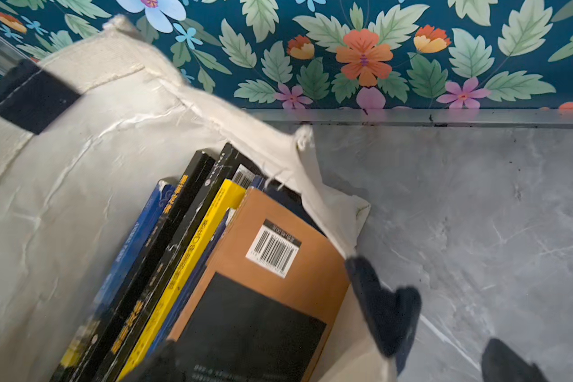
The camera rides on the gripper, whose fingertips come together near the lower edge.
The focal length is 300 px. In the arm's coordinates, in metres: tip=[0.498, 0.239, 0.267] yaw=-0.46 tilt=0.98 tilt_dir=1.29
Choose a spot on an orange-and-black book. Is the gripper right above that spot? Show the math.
Orange-and-black book: pixel (108, 328)
Where the gripper would land: (388, 359)
Error right in the picture ≈ -0.197 m
Error up in the picture ≈ 0.017 m
Picture right, in the arm's axes = (cos(yaw), sin(yaw)) = (cos(-0.46), sin(-0.46)) = (0.896, -0.444)
Picture up, in the arm's axes = (-sin(yaw), cos(yaw)) = (0.444, 0.896)
Move = error right × picture right + error up × picture up = -0.197 × (0.896, -0.444) + 0.017 × (0.444, 0.896) = (-0.169, 0.103) m
Target = tip + move = (0.498, 0.239) + (-0.169, 0.103) = (0.329, 0.342) m
Distance to move = √((-0.169)² + 0.103²) = 0.198 m
Lined up (within 0.02 m)? 0.198 ≥ 0.02, so no
